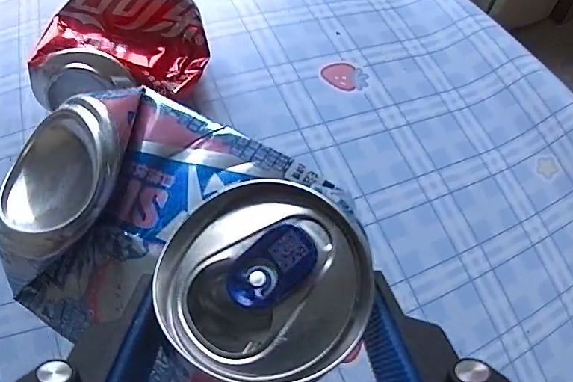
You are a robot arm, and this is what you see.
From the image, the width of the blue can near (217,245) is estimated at 2.1 inches.
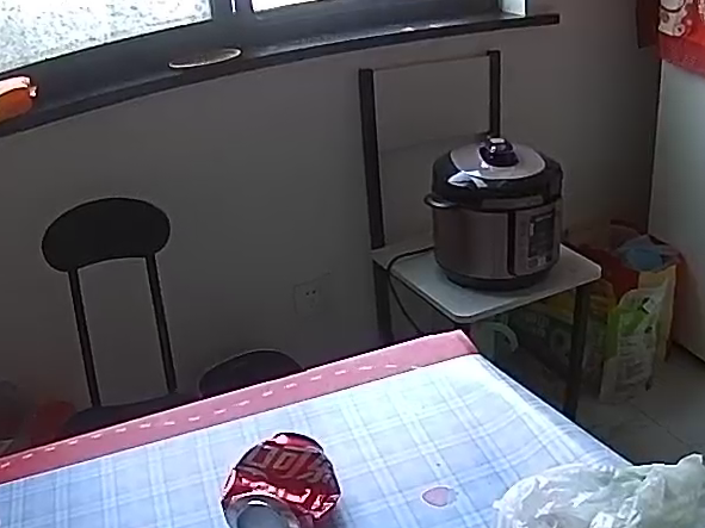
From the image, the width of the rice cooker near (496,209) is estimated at 10.5 inches.
